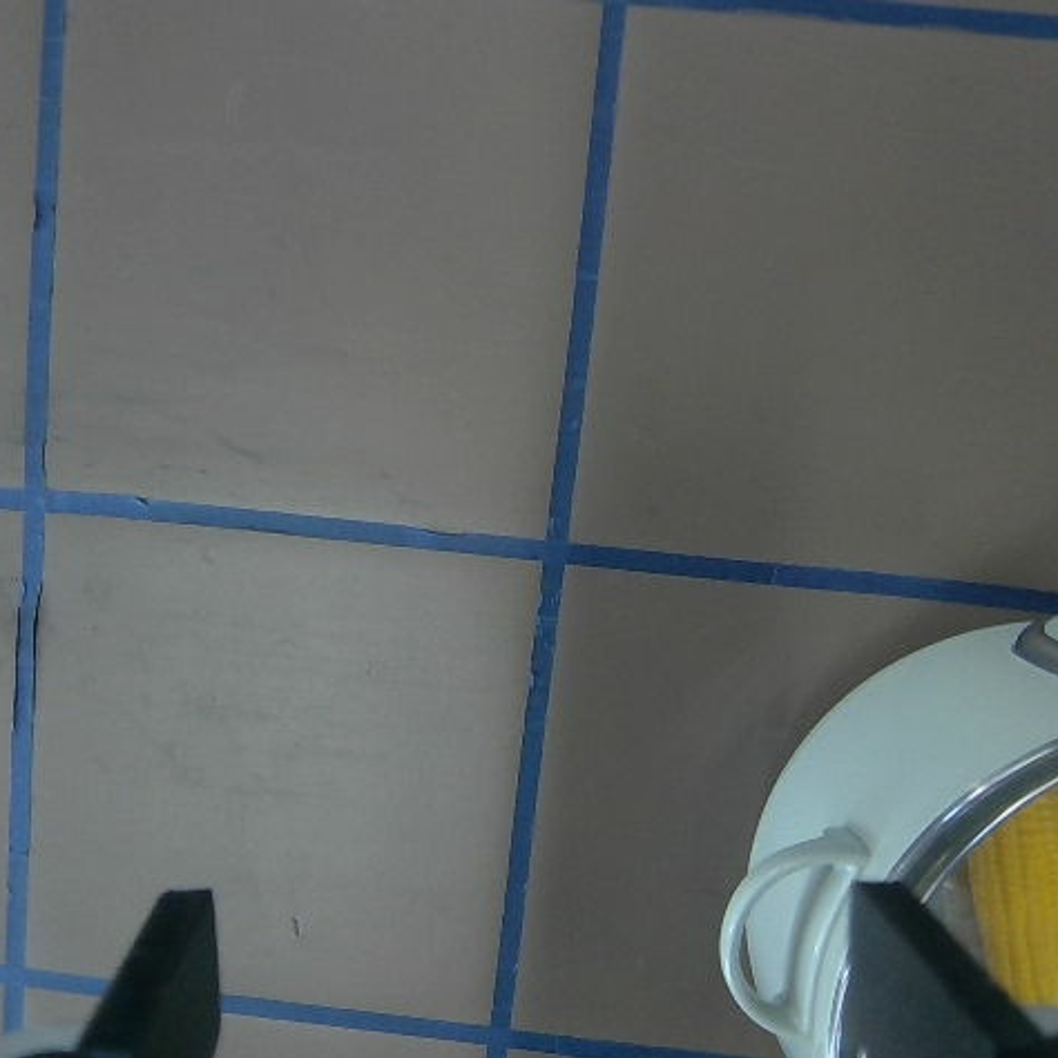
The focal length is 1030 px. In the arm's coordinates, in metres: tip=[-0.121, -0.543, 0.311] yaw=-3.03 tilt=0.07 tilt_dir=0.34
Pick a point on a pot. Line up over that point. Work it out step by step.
Pot: pixel (885, 760)
Spot straight below the gripper: (517, 583)
Error right in the picture ≈ 0.133 m
Error up in the picture ≈ -0.050 m
Picture right, in the arm's axes = (cos(yaw), sin(yaw)) = (cos(-3.03), sin(-3.03)) = (-0.994, -0.111)
Picture up, in the arm's axes = (-sin(yaw), cos(yaw)) = (0.111, -0.994)
Move = error right × picture right + error up × picture up = 0.133 × (-0.994, -0.111) + (-0.050) × (0.111, -0.994) = (-0.138, 0.035) m
Goal = tip + move = (-0.121, -0.543) + (-0.138, 0.035) = (-0.259, -0.508) m
Distance to move = √((-0.138)² + 0.035²) = 0.142 m
Lined up before moving (within 0.02 m)? 0.142 ≥ 0.02, so no
